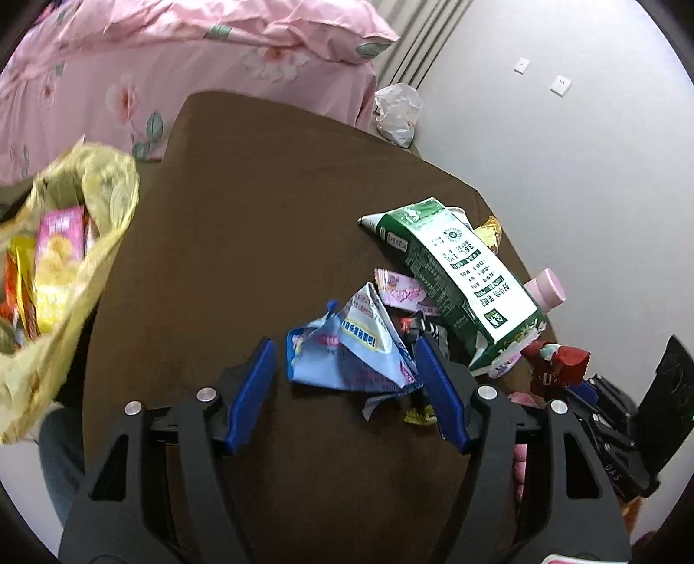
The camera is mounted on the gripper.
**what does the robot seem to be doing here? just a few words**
clearing trash off a table

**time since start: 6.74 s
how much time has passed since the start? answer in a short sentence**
6.74 seconds have passed since the start.

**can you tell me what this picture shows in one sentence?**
a black gripper with blue pads is over a brown tabletop with crumpled wrappers and a green carton, with a yellow-lined bin to the left and pink floral bedding behind.

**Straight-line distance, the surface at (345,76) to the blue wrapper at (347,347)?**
Close to 43.5 cm.

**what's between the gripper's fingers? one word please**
wrapper

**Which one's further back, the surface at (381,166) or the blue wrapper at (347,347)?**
The surface at (381,166), by depth.

